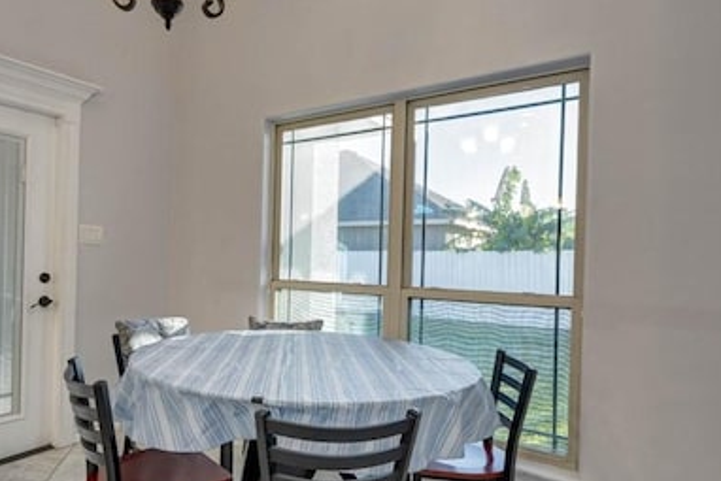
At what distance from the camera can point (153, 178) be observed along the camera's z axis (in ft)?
11.3

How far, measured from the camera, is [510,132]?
2.60m

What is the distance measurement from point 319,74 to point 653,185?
1760mm

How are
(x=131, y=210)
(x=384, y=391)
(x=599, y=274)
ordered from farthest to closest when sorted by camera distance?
(x=131, y=210) → (x=599, y=274) → (x=384, y=391)

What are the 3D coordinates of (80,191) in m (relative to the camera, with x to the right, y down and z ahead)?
(-1.69, -0.29, 2.96)

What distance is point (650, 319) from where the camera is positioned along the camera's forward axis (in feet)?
7.17

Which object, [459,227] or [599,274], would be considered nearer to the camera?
[599,274]

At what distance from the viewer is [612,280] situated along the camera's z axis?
2.26 metres

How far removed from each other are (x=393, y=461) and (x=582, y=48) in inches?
74.9

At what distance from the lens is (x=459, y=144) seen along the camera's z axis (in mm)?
2726

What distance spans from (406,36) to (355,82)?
34 centimetres

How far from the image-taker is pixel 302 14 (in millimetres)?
3106

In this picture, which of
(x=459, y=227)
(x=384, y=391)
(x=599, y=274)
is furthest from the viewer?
(x=459, y=227)

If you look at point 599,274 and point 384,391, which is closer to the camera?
point 384,391

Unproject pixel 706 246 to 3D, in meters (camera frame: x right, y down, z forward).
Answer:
(1.25, 0.03, 2.10)

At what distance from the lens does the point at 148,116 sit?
3417mm

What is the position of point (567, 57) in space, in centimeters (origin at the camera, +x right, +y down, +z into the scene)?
(85, -76, 237)

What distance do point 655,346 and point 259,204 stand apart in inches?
85.1

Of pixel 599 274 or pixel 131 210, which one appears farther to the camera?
pixel 131 210

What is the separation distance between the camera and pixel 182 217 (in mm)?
3539

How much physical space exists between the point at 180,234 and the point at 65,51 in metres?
1.32

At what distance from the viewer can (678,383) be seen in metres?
2.13

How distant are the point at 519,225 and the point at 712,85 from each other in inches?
33.5
